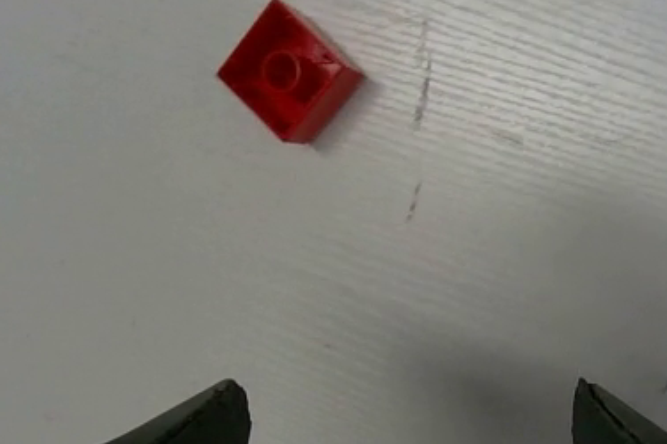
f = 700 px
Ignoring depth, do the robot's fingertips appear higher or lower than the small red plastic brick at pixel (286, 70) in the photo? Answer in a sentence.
The robot's fingertips are lower in the photo.
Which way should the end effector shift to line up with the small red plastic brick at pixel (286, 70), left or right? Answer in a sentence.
In this image, the small red plastic brick at pixel (286, 70) sits on the gripper's left.
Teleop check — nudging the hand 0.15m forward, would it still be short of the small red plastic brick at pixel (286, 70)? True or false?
False.
